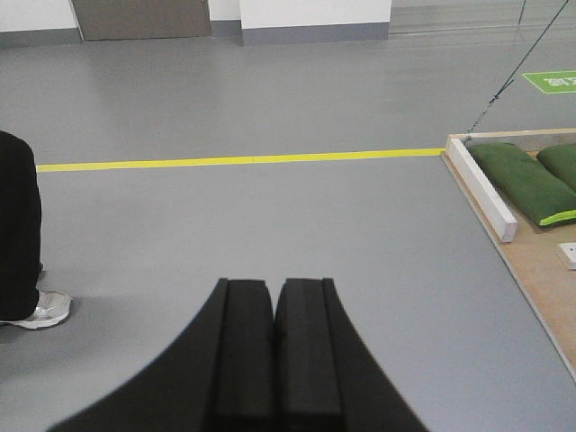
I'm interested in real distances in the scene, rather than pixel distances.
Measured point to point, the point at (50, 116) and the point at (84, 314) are 1.4m apart.
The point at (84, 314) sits 1.2m from the camera.
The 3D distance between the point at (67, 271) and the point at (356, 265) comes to 0.9m.
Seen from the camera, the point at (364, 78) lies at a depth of 2.5m.
